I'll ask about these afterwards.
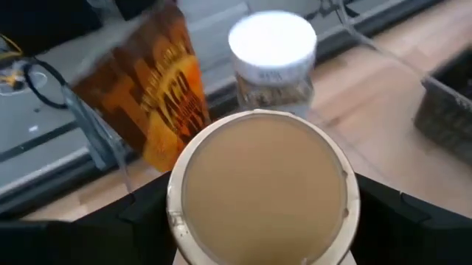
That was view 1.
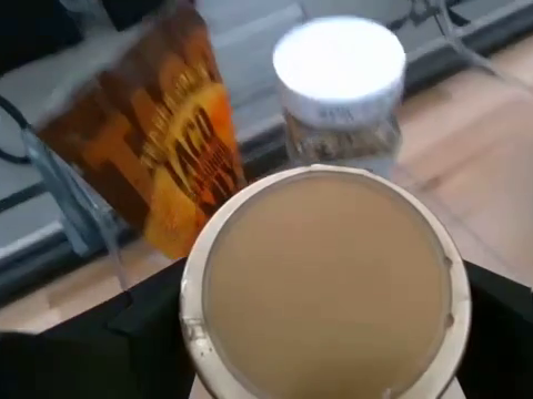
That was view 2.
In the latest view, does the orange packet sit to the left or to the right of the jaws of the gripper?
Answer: left
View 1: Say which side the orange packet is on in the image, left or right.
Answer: left
